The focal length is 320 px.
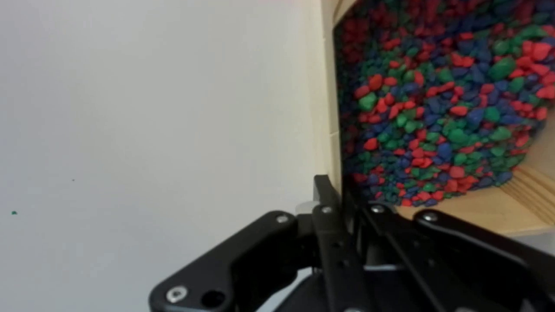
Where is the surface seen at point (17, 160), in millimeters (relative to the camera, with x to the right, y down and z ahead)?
(-172, 2, 209)

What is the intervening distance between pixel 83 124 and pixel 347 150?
0.538ft

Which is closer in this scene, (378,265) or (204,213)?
(378,265)

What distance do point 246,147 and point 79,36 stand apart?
0.374ft

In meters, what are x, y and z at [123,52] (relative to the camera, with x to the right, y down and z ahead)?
(-0.090, -0.061, 0.184)

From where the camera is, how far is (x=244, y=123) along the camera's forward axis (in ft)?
0.666

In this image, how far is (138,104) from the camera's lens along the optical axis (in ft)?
0.644

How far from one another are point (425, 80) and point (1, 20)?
23.1 cm

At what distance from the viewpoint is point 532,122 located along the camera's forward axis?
17.2 centimetres

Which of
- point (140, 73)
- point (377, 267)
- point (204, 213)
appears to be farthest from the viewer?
point (204, 213)

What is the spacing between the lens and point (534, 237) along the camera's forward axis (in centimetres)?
24.1

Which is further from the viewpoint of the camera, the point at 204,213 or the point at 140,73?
the point at 204,213

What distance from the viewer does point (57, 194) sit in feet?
0.722

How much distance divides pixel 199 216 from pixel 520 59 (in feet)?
0.692

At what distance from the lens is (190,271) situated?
0.304 ft

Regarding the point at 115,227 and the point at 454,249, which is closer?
the point at 454,249

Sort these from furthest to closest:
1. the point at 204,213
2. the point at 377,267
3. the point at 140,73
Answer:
1. the point at 204,213
2. the point at 140,73
3. the point at 377,267

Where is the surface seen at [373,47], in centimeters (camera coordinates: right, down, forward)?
(4.4, -5.2, 15.0)

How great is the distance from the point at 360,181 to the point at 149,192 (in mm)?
142

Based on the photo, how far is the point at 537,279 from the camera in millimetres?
90

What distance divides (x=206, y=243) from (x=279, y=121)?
11.0 cm

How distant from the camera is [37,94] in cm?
19.3

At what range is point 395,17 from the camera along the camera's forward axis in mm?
145
